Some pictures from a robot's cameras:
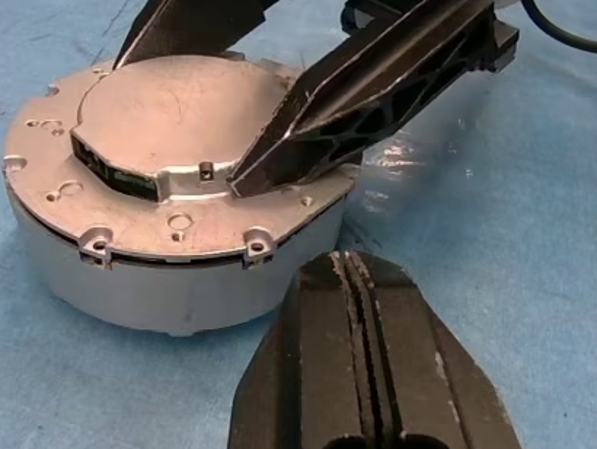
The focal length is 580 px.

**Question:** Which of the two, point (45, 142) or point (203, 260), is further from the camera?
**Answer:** Point (45, 142)

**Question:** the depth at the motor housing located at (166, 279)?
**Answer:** 12.9 centimetres

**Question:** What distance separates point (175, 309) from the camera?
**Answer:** 13.7 centimetres

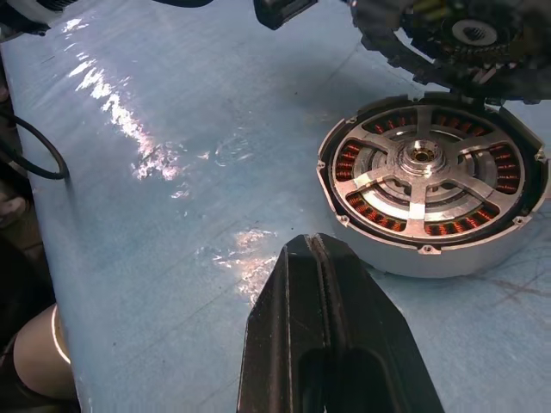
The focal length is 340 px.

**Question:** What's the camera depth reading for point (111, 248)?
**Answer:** 20.8 centimetres

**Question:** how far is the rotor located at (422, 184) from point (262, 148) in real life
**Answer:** 11.4 centimetres

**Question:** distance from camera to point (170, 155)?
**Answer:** 24.9 centimetres

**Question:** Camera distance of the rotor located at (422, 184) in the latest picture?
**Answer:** 15.1 centimetres

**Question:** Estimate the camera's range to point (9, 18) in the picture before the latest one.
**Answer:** 27.0 centimetres

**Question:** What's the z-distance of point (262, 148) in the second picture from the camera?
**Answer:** 23.3 centimetres

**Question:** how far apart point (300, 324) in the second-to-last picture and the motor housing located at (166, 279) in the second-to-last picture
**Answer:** 6.3 centimetres

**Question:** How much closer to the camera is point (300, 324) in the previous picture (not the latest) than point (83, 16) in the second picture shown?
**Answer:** 39.9 centimetres

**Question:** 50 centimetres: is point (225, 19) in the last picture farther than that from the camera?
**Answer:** No

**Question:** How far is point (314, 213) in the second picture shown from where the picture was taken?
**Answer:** 19.2 centimetres

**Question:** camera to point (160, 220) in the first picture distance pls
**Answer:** 13.1 centimetres

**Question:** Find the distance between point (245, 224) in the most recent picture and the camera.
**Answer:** 19.8 centimetres

